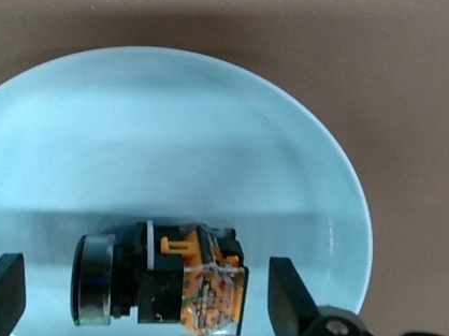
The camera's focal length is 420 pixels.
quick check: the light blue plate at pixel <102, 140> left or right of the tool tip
left

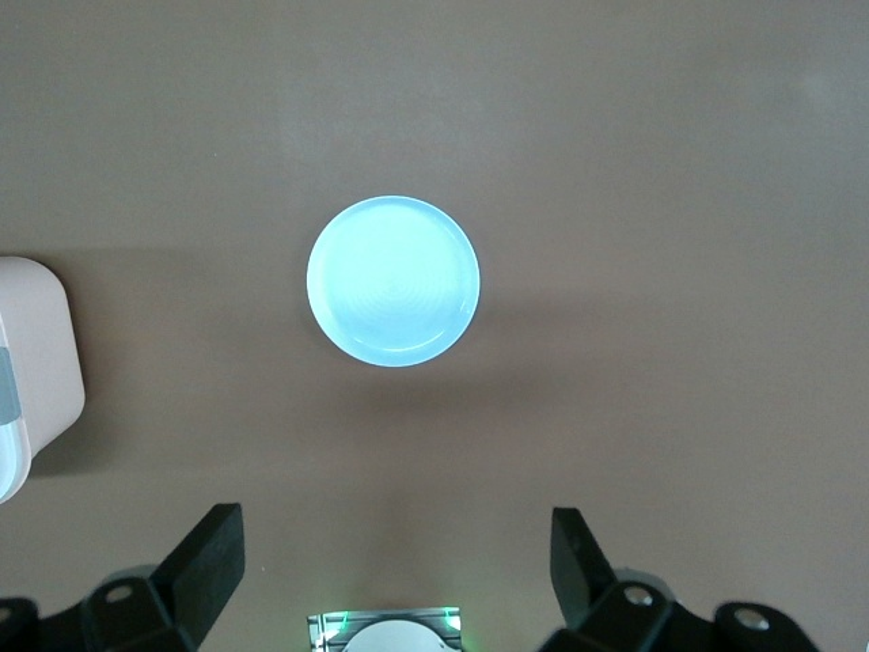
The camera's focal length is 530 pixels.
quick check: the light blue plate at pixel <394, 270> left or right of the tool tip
left

